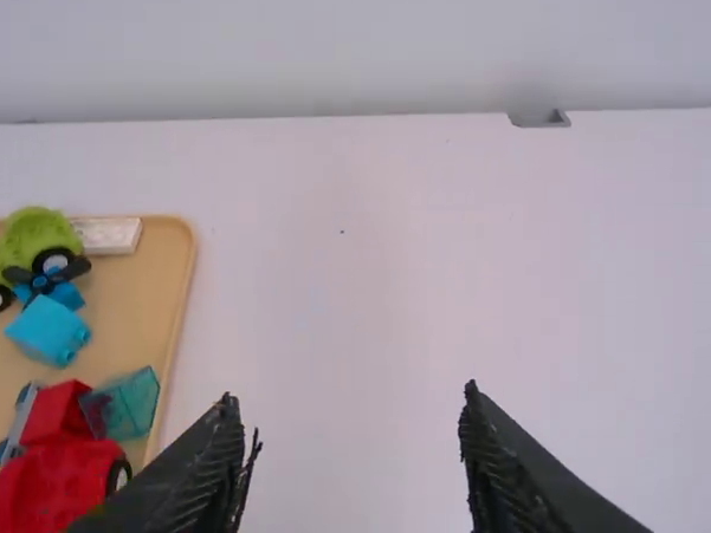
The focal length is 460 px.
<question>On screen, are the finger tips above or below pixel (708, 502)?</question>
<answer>above</answer>
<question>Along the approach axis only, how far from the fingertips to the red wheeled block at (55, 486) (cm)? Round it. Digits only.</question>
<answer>8</answer>
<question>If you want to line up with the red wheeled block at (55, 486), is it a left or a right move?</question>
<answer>left</answer>
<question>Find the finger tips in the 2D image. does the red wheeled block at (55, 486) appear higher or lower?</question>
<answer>lower</answer>
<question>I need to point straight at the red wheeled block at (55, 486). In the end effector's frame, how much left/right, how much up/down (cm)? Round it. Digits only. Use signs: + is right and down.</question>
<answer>[-14, 13]</answer>
